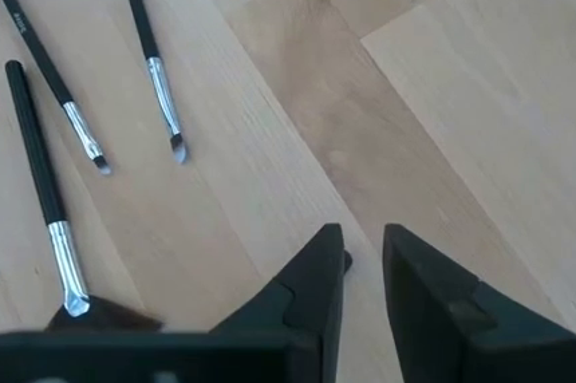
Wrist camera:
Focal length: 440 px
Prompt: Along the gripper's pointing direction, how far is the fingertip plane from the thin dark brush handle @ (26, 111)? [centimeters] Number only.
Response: 9.9

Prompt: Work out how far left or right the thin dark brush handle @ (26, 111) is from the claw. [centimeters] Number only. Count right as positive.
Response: -14.8

